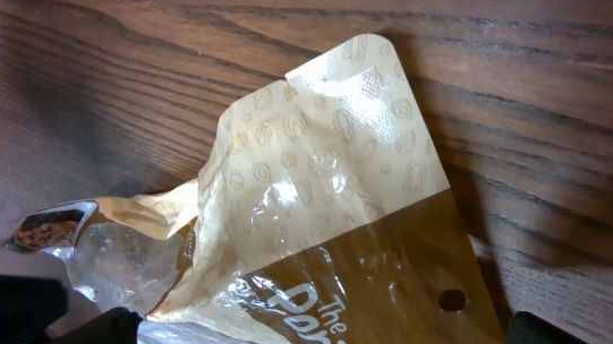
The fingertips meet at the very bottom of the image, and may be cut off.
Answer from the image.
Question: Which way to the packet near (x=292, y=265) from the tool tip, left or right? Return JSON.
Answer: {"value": "left"}

